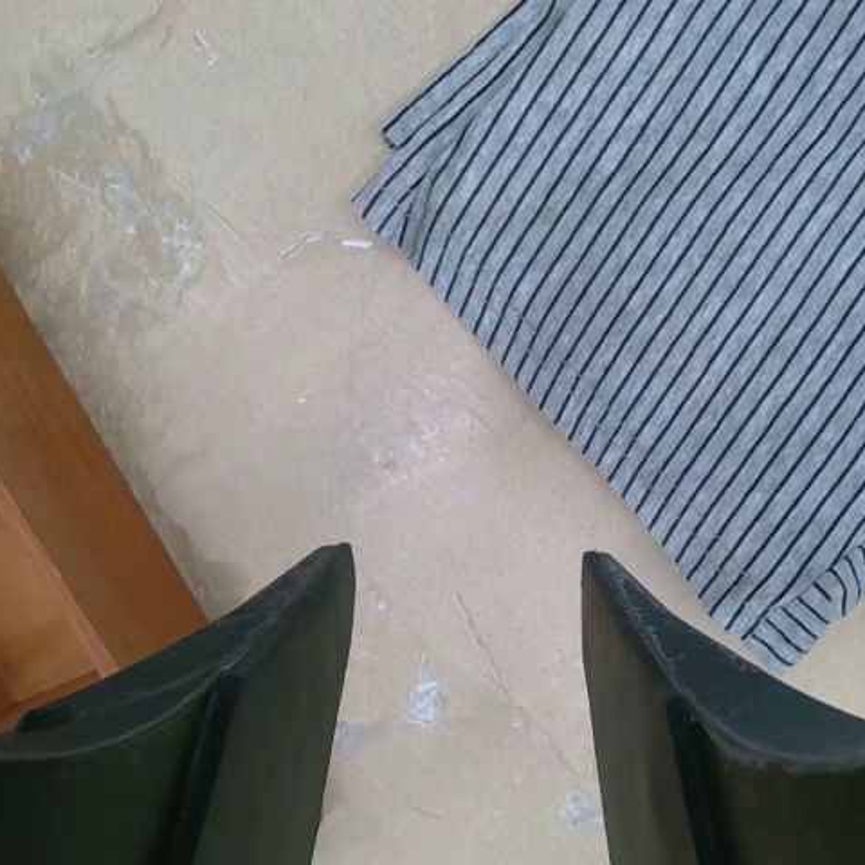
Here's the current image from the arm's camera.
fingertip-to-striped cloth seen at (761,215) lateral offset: 0.082 m right
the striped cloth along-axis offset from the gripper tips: 0.118 m
